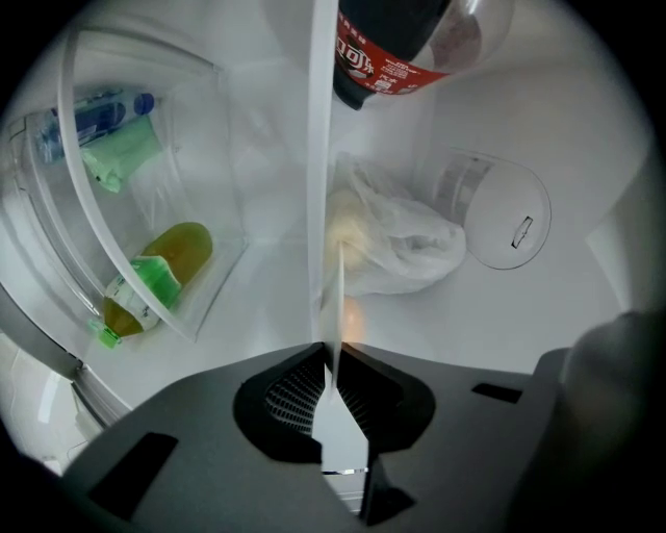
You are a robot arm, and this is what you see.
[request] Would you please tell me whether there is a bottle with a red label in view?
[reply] Yes, a bottle with a red label is at the top of the photo.
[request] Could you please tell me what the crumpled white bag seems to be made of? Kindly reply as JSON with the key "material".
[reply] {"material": "plastic"}
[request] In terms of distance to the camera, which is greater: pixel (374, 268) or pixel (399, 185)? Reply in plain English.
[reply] I think pixel (399, 185).
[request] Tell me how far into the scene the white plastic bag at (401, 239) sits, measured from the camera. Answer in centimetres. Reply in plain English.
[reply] Roughly 20.4 centimeters from the viewpoint.
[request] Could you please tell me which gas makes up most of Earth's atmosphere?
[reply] Nitrogen
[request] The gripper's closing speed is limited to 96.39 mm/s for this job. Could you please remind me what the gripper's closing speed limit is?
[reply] 96.39 mm/s
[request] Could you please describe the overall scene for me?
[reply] The photo looks into a white compartment, like the inside of a refrigerator, with a gripper at the bottom edge. On the left, a clear bin holds a couple of bottles and a pale green item. On the right are a dark drink bottle, a crumpled white bag and a clear round container.
